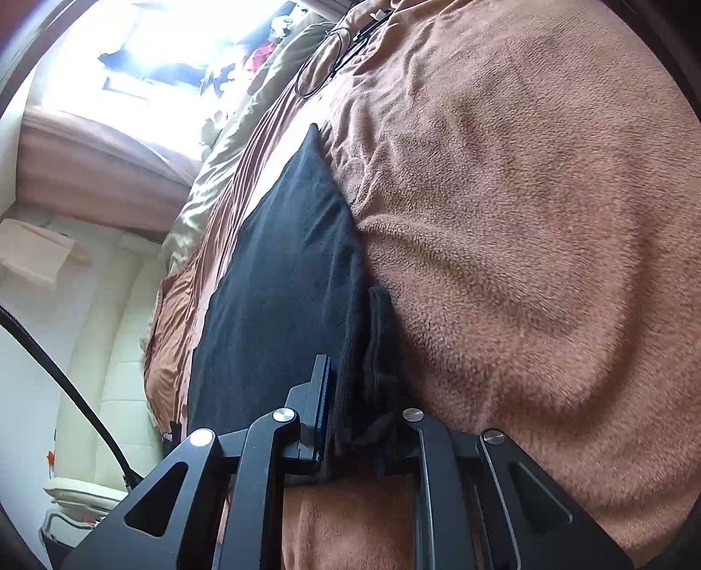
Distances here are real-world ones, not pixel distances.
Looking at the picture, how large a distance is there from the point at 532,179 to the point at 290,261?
166 millimetres

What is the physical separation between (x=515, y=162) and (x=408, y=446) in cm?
12.3

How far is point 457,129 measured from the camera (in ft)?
0.43

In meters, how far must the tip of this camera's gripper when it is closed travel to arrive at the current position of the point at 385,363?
0.02

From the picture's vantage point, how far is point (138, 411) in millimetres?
857

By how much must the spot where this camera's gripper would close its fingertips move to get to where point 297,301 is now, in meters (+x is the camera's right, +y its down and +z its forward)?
(-0.034, -0.032, 0.051)

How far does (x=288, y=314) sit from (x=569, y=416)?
0.17 metres

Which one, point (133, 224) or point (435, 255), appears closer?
point (435, 255)

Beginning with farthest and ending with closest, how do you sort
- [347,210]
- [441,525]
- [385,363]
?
[347,210] > [385,363] > [441,525]

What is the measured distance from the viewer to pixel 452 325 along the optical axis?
0.344 feet

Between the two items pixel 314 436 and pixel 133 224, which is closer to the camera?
pixel 314 436

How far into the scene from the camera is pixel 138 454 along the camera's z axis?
2.367ft

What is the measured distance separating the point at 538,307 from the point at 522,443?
4.7cm

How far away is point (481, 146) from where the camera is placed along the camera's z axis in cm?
11.6

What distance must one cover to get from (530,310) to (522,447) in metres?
0.05

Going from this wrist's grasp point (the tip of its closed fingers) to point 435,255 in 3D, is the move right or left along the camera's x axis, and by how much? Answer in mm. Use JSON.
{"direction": "right", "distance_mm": 38}

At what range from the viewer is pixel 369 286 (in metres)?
0.14

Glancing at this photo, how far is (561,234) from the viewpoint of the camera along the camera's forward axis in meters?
0.08

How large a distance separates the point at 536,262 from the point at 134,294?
1.81m

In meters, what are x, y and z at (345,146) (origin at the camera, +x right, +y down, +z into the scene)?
(-0.004, -0.134, 0.228)

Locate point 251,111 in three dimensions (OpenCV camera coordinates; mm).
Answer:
(-399, -751, 918)

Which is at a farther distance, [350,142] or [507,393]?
[350,142]

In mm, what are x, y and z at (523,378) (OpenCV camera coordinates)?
(57, 27, 76)

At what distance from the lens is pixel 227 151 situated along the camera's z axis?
40.32 inches

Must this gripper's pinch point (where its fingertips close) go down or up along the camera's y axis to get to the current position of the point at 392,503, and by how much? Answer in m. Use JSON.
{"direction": "down", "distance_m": 0.056}

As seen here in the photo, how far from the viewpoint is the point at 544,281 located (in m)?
0.08

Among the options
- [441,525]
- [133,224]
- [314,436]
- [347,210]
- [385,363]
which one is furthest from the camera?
[133,224]
